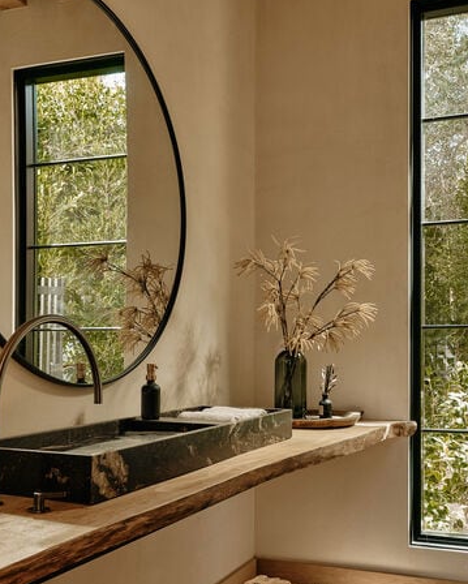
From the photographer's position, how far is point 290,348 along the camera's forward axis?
2865mm

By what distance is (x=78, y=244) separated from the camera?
2170 mm

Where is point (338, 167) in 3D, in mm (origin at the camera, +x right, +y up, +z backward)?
(448, 532, -3233)

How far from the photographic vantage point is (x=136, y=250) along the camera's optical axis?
2410 millimetres

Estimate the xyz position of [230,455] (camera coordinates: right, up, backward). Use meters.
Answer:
(-0.01, -0.44, -2.01)

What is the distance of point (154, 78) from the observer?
261 cm

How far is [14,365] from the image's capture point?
1961 mm

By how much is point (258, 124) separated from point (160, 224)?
1.04 metres

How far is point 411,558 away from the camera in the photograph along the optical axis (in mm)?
2972

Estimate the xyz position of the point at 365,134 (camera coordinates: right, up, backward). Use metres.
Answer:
(0.56, 0.66, -3.18)

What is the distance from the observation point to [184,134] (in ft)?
9.29

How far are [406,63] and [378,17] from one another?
9.4 inches

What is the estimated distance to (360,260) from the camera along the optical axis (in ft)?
10.3

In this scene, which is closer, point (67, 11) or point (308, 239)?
point (67, 11)

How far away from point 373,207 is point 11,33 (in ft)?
5.48

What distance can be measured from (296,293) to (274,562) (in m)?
1.21

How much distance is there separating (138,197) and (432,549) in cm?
181

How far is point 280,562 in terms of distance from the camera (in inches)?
126

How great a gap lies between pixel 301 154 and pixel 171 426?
5.13 ft
